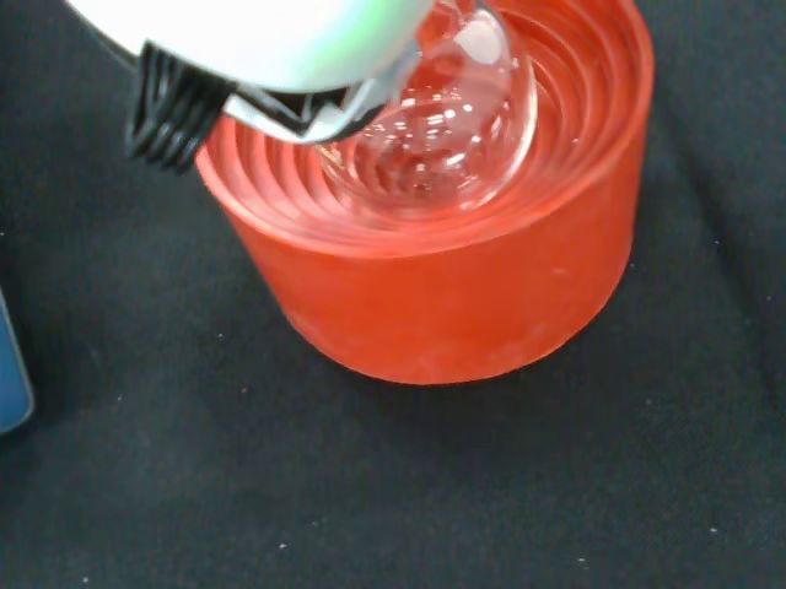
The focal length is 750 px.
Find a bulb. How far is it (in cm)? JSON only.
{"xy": [446, 146], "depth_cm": 15.2}
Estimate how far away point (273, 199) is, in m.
0.15
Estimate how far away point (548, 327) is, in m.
0.16
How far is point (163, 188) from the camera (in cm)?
21.4
